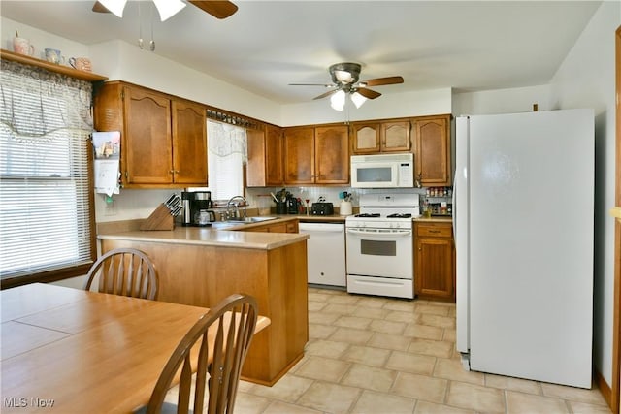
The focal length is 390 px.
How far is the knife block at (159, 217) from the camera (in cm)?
323.2
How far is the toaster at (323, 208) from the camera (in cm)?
511.7
